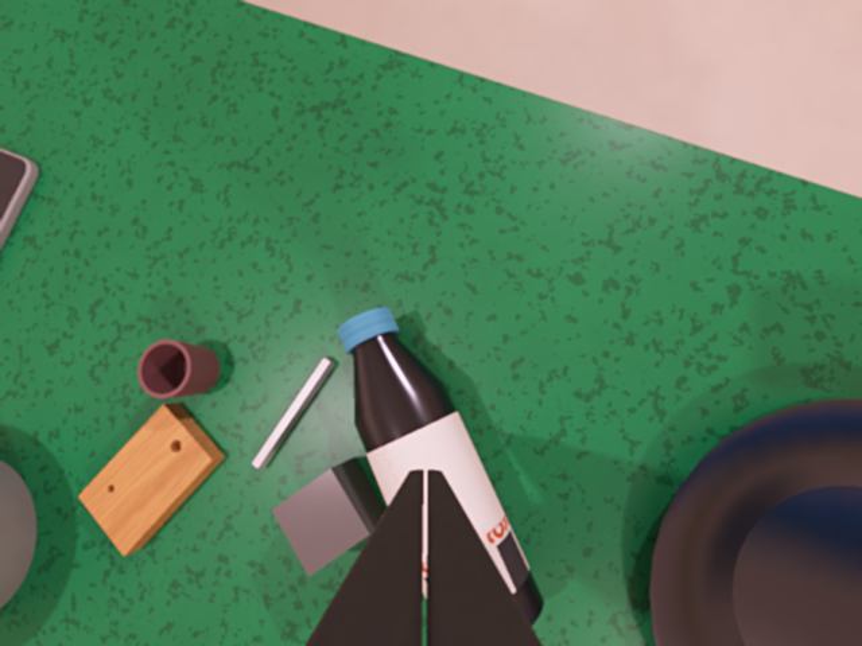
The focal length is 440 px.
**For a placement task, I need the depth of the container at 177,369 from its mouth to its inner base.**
3 cm

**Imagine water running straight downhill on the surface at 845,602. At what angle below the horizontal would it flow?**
0 deg

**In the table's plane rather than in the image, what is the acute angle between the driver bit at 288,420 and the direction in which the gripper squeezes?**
56 deg

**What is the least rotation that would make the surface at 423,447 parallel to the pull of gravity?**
74 deg

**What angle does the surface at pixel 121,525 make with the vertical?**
90 deg

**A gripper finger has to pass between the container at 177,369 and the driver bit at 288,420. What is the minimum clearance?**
5 cm

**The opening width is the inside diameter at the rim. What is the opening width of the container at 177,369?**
3 cm

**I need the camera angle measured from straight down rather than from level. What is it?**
12 deg

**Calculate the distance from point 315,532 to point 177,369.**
14 cm

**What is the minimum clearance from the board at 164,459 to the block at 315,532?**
5 cm

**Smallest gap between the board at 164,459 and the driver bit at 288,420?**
2 cm

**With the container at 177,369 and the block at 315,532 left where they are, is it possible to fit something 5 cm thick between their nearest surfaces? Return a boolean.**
true

